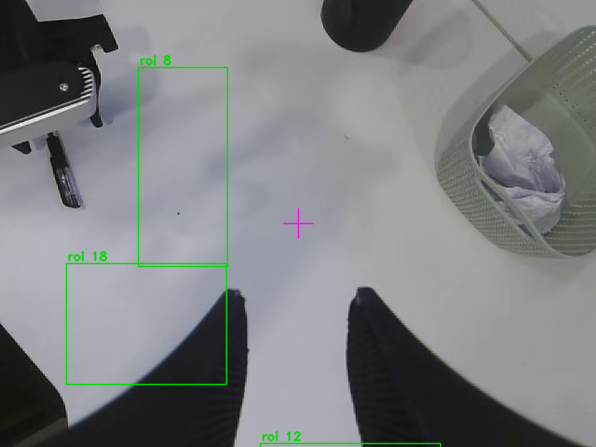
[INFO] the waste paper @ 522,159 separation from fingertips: 38.9 cm.
